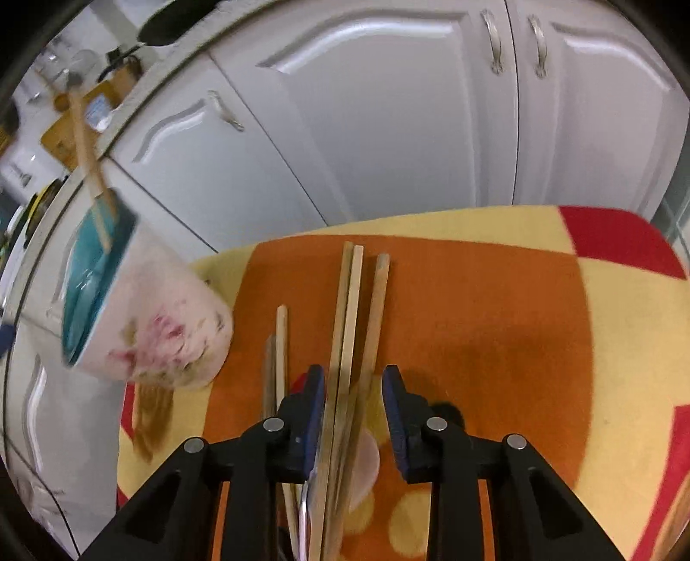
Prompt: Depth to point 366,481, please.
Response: 11 cm

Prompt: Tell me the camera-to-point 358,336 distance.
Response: 15 cm

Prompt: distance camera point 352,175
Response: 49 cm

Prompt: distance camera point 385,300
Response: 16 cm

